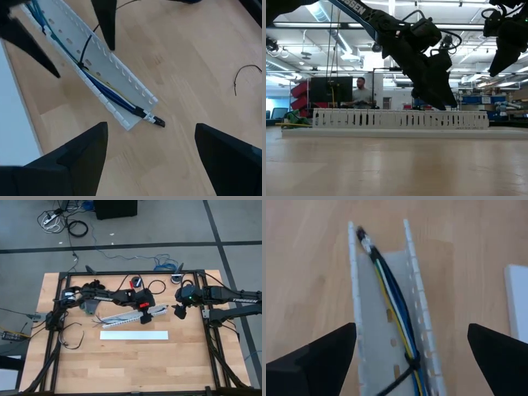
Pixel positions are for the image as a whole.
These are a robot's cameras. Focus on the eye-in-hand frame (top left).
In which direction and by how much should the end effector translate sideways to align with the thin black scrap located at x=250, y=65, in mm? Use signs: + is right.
178
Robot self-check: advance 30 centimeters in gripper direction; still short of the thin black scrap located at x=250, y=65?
no
